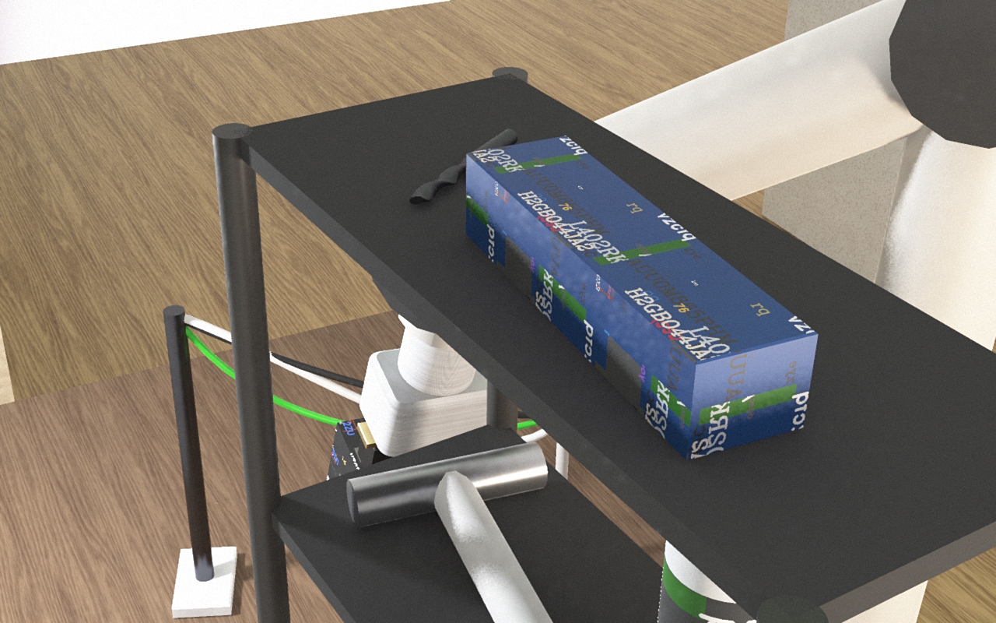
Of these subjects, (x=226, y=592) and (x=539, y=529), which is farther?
(x=226, y=592)

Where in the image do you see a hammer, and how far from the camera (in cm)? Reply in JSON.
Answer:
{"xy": [464, 516], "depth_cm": 73.0}

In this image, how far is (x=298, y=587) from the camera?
4.577 ft

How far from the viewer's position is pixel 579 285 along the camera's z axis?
48.3cm

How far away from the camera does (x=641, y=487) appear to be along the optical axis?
0.427 meters

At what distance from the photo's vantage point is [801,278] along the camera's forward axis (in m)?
0.546

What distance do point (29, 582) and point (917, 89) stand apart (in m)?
1.057

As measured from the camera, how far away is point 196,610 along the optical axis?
134.9 centimetres

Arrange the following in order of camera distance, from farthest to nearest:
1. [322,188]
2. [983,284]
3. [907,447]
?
[983,284]
[322,188]
[907,447]

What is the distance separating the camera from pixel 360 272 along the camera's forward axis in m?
3.637

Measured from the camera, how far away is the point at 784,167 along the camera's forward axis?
0.753 m

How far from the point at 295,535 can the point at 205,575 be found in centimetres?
66.3

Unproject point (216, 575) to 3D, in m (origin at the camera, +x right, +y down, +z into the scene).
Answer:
(-0.284, 0.266, 1.387)

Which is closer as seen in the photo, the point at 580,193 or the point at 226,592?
the point at 580,193

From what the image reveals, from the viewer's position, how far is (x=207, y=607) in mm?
1349

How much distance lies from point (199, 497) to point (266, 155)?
753 mm

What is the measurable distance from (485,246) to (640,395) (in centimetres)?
12.4

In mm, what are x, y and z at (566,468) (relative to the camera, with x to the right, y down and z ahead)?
(68, 155, 1357)
